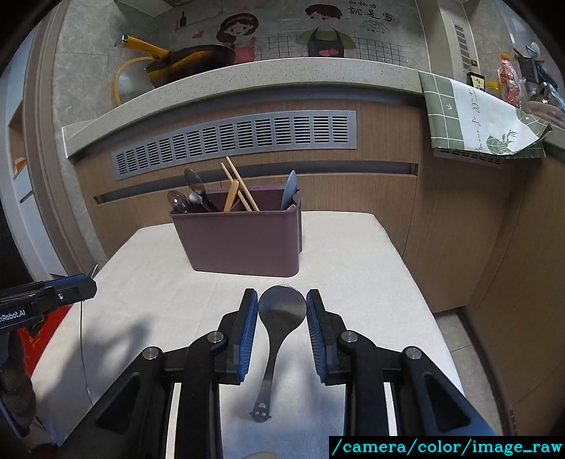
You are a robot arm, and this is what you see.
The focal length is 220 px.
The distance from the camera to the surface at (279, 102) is three hundred sixty millimetres.
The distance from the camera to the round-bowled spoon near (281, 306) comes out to one hundred twenty-two millimetres.
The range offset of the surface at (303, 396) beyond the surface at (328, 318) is sixty-nine millimetres.
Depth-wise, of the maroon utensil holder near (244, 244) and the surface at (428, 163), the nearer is the maroon utensil holder near (244, 244).
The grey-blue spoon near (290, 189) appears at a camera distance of two hundred eighty-four millimetres.
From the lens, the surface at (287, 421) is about one hundred thirty-nine millimetres away.
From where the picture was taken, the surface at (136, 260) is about three hundred seventy-six millimetres away.
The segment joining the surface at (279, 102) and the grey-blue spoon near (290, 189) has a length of two hundred eleven millimetres.
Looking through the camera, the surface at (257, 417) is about one hundred forty-four millimetres away.
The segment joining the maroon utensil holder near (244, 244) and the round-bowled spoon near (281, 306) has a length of one hundred seventy-four millimetres.
